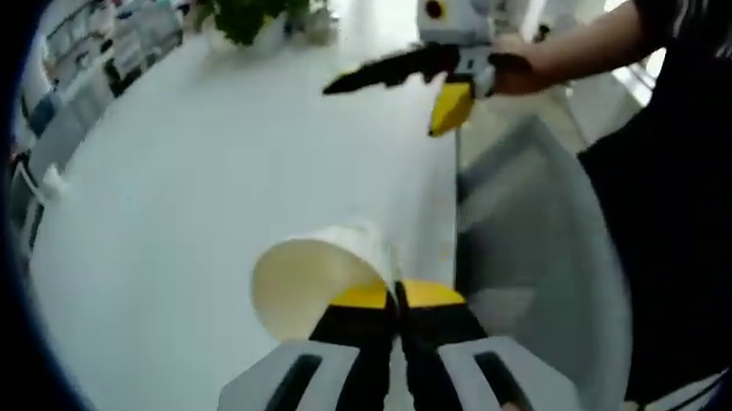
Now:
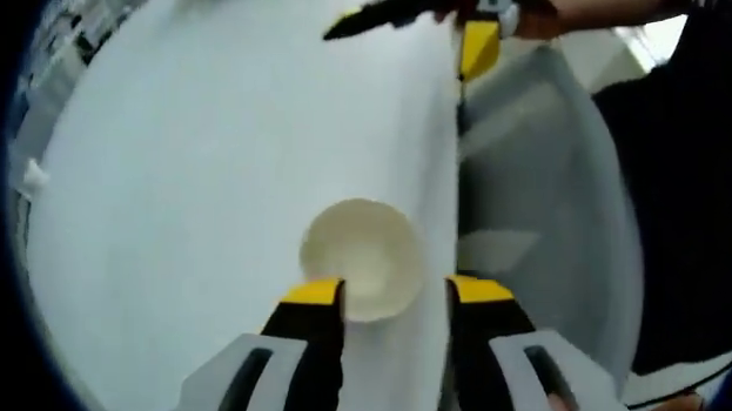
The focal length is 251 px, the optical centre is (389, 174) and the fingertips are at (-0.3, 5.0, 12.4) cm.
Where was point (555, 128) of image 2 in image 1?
[542, 188]
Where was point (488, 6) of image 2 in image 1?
[465, 69]
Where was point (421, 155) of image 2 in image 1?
[421, 214]
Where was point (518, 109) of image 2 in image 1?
[510, 174]
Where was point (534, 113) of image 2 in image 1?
[523, 176]
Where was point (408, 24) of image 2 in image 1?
[399, 84]
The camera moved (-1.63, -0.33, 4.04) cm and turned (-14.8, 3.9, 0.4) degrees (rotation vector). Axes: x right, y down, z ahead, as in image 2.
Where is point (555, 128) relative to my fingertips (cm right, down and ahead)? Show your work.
Match in image 1: (542, 188)
Lens distortion: too large to triangulate
Depth by eye ≈ 23.4 cm
Right of the camera ≈ 18.6 cm
Down from the camera ≈ -5.1 cm
From the fingertips = (right, down, depth) − fingertips = (18.6, -5.1, 23.4) − (-0.3, 5.0, 12.4) = (18.9, -10.1, 11.0) cm
Would closing now pinch that exact spot? no
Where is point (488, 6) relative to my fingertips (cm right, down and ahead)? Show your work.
Match in image 1: (465, 69)
Lens distortion: too large to triangulate
Depth by eye ≈ 15.4 cm
Right of the camera ≈ 7.8 cm
Down from the camera ≈ -13.2 cm
From the fingertips = (right, down, depth) − fingertips = (7.8, -13.2, 15.4) − (-0.3, 5.0, 12.4) = (8.1, -18.2, 3.0) cm
Would closing now pinch that exact spot? no
